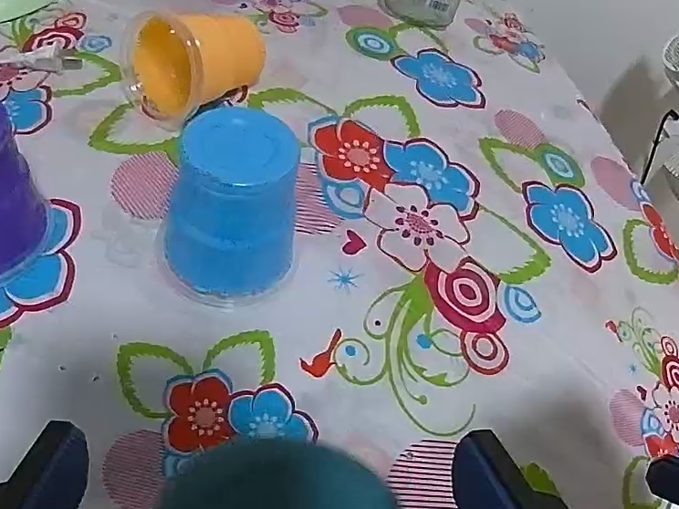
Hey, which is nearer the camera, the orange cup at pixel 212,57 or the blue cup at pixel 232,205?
The blue cup, by the look of it.
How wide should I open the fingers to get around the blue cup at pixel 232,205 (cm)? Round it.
Somewhere near 6 cm.
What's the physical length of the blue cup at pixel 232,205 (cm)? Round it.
My estimate is 9 cm.
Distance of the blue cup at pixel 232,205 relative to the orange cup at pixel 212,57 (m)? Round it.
roughly 0.14 m
